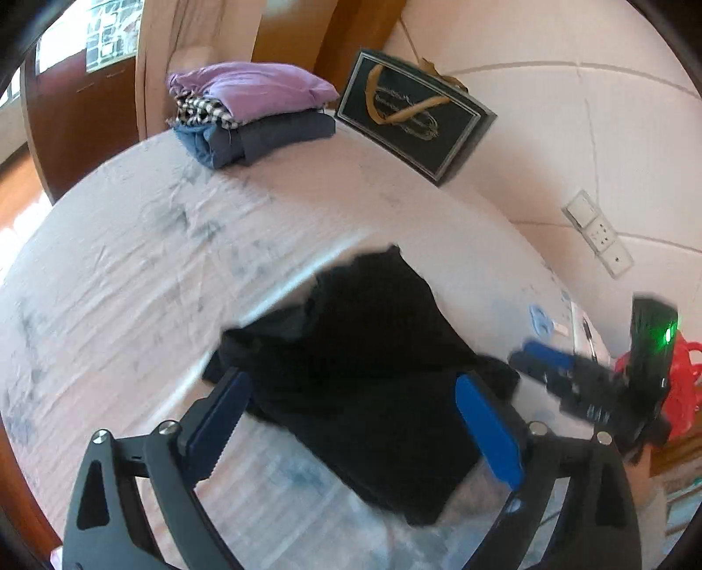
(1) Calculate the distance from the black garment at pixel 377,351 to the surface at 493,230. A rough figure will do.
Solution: About 336 mm.
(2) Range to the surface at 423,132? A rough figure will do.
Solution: About 411 mm.
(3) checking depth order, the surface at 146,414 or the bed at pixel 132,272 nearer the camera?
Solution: The surface at 146,414.
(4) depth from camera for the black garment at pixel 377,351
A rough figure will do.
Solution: About 200 mm.
